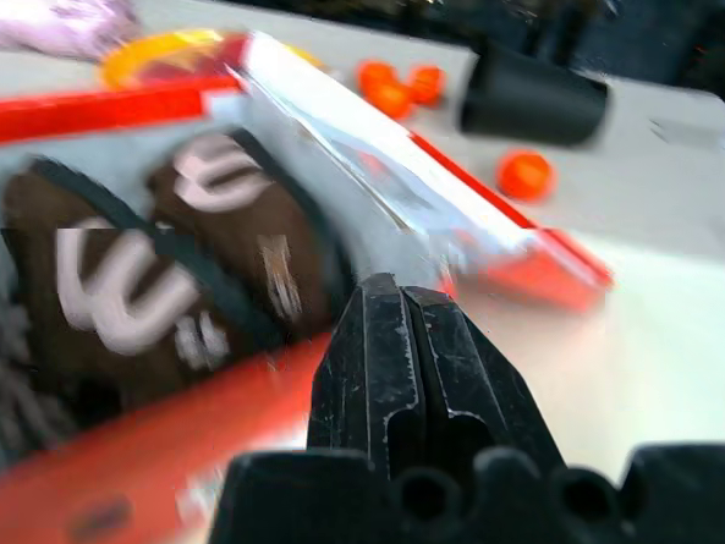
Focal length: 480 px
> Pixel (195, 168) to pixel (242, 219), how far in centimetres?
4.1
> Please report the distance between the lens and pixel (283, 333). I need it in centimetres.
18.7
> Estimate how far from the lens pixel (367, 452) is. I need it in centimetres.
5.8
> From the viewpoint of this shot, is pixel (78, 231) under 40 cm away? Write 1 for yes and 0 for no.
1
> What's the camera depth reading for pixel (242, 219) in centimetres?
20.8
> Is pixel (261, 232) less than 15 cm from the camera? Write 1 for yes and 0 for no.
0
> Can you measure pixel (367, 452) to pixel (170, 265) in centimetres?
14.1
